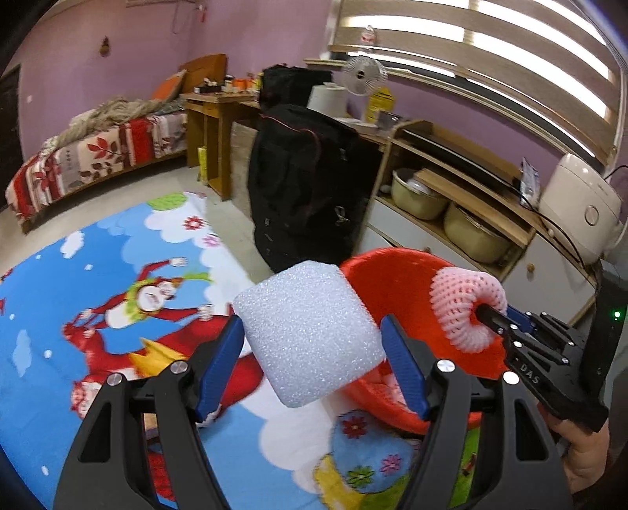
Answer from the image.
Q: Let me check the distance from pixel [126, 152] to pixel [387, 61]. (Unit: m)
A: ~2.00 m
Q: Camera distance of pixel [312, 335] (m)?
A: ~0.11 m
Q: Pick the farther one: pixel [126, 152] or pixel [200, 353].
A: Pixel [126, 152]
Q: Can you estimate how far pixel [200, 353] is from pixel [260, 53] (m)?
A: ~1.95 m
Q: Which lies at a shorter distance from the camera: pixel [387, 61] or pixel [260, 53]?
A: Pixel [387, 61]
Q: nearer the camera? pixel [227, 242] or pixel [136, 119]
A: Pixel [227, 242]
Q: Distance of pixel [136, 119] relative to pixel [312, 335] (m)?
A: ~2.80 m
